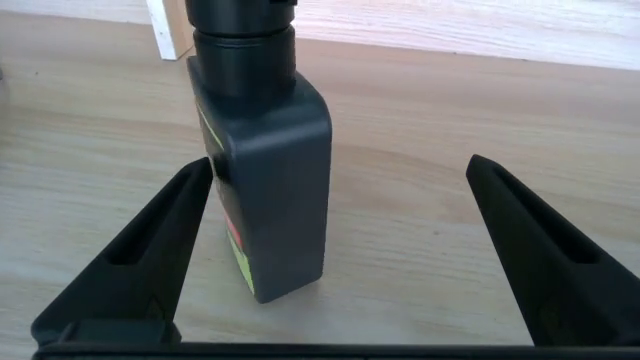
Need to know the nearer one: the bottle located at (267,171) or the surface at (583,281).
the surface at (583,281)
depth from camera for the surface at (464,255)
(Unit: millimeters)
182 millimeters
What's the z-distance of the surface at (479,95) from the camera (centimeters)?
32 centimeters
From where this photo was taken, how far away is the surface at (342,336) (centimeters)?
15 centimeters
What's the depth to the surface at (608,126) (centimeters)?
29 centimeters
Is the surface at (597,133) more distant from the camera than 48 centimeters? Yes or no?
no
